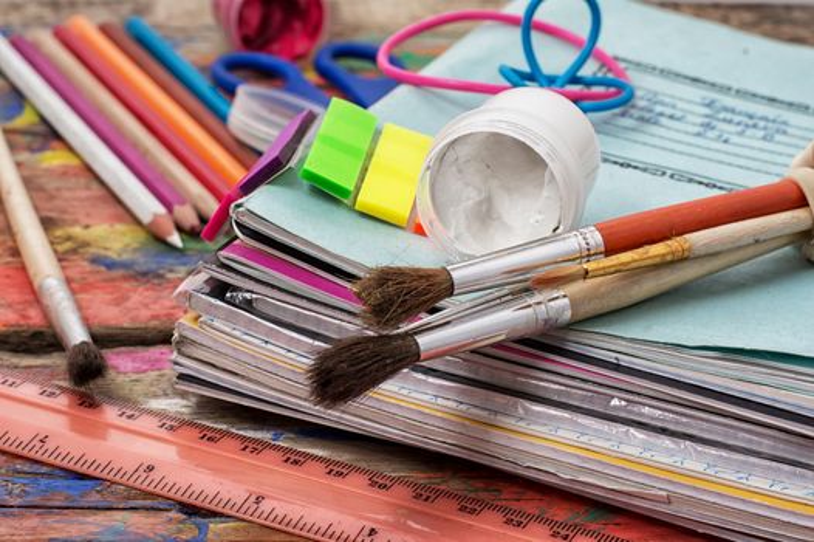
What's the distance from my viewpoint to the scissors?
1. 137.1 cm
2. 69.4 cm
2.
Check if the large paintbrush with wooden handle at pixel x=508, y=321 is closer to camera than the colored pencil at pixel x=110, y=137.
1. Yes
2. No
1.
Guess how far the pink elastic hair tie at pixel x=488, y=87 is from the lens.
1. 62.6 cm
2. 126.5 cm
3. 31.0 cm
1.
the camera and point x=96, y=262 less than 30 cm apart?
1. No
2. Yes
1.
